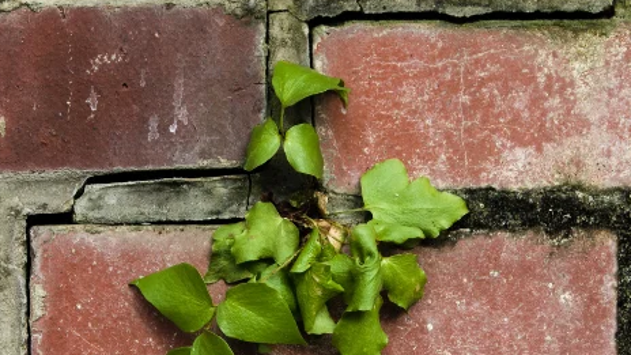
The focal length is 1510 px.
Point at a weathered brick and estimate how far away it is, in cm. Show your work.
Position in the image: (427, 350)
Endpoints: (31, 313), (615, 321)
Apparent size = √((615 − 31)² + (321 − 313)²) = 584 px
Real size ≈ 20.6 cm
Depth = focal length × real size ÷ apparent size = 1510 × 20.6 ÷ 584 = 53.3 cm
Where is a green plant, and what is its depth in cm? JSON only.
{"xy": [295, 268], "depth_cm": 51.6}
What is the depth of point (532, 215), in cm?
53.0
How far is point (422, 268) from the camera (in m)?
0.530
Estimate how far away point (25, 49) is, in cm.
52.7
